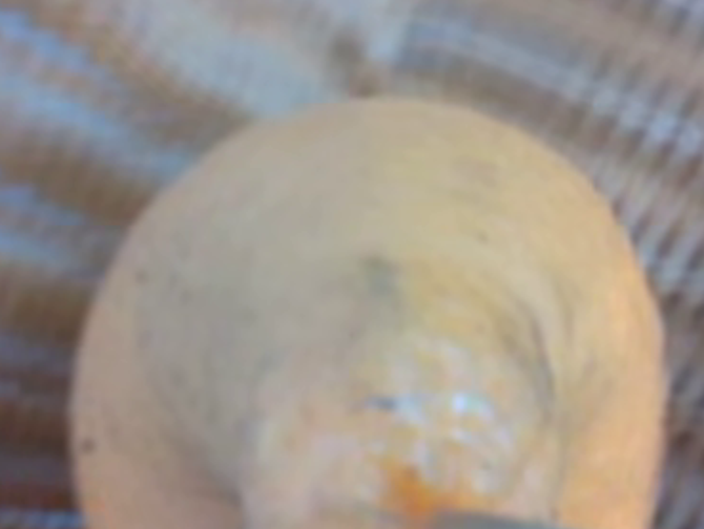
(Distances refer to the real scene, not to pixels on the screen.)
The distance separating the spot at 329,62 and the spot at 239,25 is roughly 2.7 centimeters.
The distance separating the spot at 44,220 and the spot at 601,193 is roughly 10.5 centimeters.
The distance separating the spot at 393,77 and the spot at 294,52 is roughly 2.7 centimeters.
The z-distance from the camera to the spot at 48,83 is 16.9 centimeters.
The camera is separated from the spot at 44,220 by 17.7 centimeters.
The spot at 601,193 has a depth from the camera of 22.2 centimeters.
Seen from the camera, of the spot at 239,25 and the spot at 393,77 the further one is the spot at 393,77.
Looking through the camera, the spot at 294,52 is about 20.9 centimeters away.
